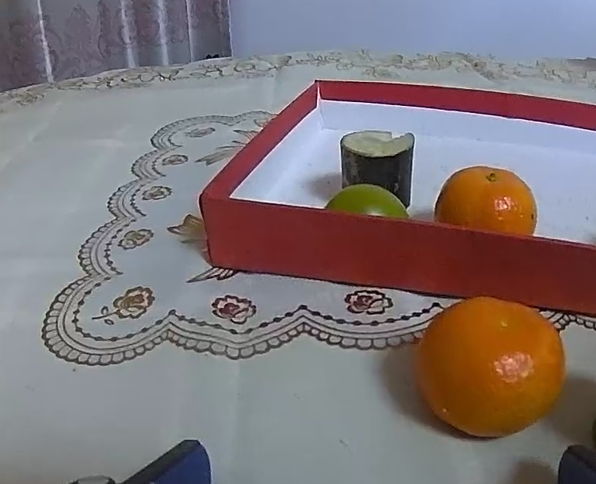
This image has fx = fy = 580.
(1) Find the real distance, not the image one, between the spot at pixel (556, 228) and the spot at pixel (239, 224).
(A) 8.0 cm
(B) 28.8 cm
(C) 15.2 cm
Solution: (C)
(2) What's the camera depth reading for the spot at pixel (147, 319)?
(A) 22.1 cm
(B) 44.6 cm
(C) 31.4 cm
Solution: (A)
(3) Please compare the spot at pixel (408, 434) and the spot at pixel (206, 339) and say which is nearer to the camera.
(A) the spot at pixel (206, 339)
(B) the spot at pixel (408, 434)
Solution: (B)
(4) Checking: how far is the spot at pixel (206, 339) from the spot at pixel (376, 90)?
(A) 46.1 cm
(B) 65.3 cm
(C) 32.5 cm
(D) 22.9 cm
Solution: (D)
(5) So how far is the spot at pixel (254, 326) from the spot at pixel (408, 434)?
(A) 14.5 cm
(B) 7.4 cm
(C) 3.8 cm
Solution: (B)
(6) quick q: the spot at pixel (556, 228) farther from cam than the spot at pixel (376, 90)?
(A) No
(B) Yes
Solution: (A)
